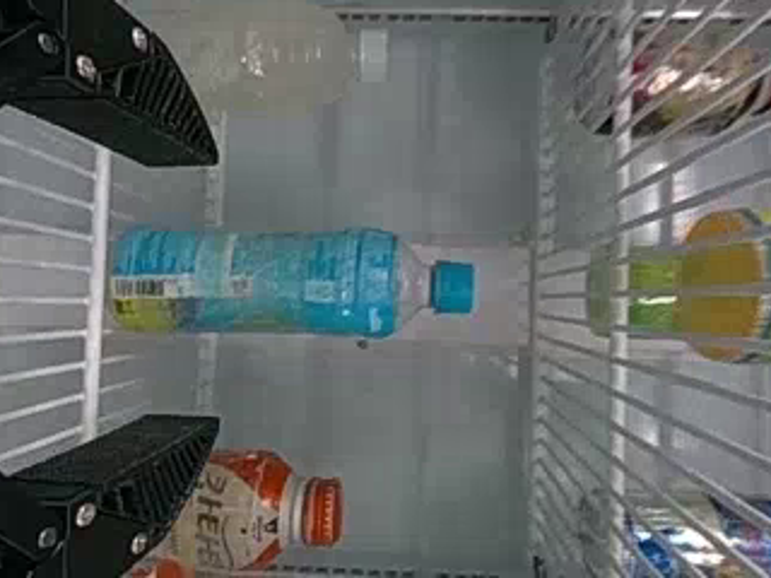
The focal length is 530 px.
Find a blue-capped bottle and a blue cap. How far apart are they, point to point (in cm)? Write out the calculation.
Blue-capped bottle: pixel (331, 282), depth: about 27.8 cm
Blue cap: pixel (451, 273), depth: about 29.6 cm
Gap in the image plane: about 6.6 cm
Depth gap = 29.6 - 27.8 = 1.8 cm
Straight-line distance = sqrt(gap in the image plane^2 + depth gap^2) = sqrt(6.6^2 + 1.8^2) = 6.8 cm
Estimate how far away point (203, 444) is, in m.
0.17
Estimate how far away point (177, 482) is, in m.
0.15
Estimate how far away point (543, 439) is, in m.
0.42
